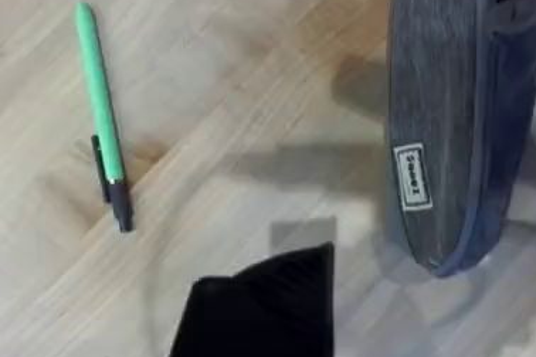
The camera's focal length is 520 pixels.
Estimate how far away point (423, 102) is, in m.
0.26
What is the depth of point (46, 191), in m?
0.33
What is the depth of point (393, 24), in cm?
28.0
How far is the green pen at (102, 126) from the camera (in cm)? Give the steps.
Physical size: about 14.5 cm
Opposite edges: (78, 3), (124, 231)
Size in pixels = sqrt((124 - 78)^2 + (231 - 3)^2) = 233 px
Depth = focal length * physical size / size in pixels = 520 * 14.5 / 233 = 32.4 cm
